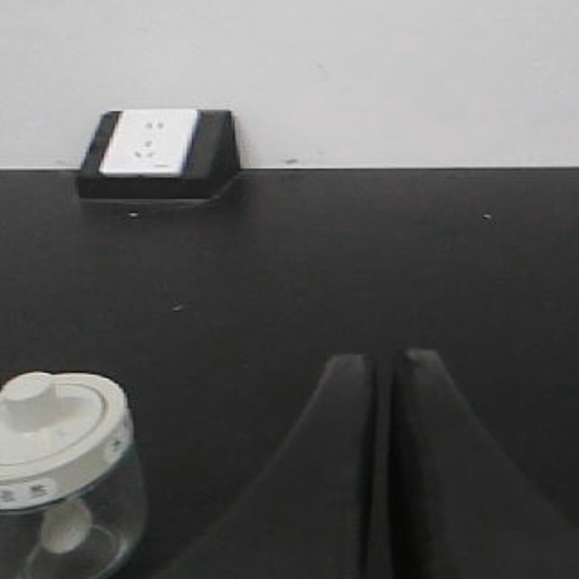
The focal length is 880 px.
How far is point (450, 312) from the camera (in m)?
0.65
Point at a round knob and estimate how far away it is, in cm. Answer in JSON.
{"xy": [29, 395], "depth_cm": 39.9}
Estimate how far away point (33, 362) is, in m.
0.63
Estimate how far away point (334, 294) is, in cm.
68.8
